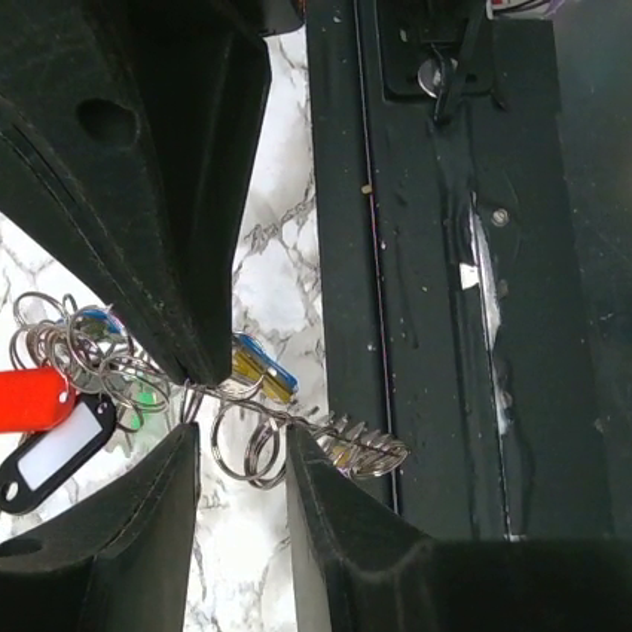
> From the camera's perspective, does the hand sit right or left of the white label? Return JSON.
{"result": "right"}
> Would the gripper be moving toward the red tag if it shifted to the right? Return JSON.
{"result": false}
